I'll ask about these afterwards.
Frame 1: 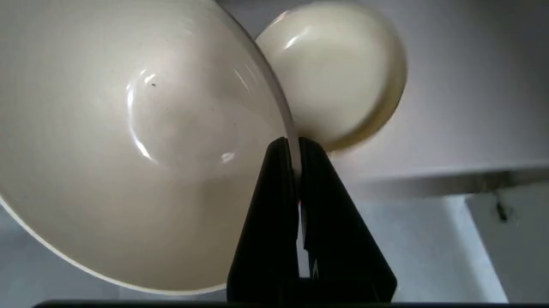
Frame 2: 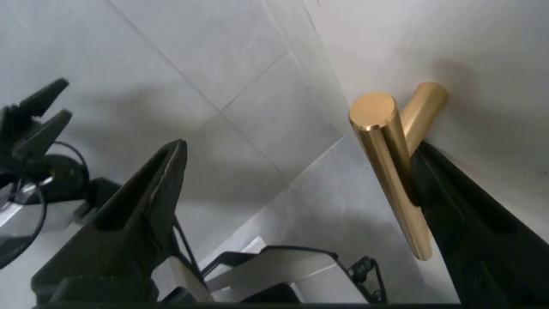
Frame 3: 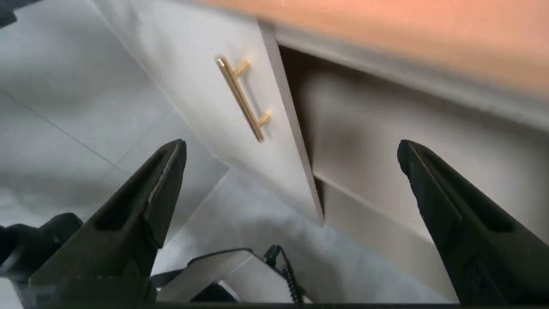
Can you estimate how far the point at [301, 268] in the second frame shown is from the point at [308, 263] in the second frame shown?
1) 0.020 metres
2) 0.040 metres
1
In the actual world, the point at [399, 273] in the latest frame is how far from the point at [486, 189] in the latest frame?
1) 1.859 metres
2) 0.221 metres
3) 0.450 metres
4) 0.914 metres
3
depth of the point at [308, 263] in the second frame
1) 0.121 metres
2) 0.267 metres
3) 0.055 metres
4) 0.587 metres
4
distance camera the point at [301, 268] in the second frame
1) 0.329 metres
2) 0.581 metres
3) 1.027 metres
2
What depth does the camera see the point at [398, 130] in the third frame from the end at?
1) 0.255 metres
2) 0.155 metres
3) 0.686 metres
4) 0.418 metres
1
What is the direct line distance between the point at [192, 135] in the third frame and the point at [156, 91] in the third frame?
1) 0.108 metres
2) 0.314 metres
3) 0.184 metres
3
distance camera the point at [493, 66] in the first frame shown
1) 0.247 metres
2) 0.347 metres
1
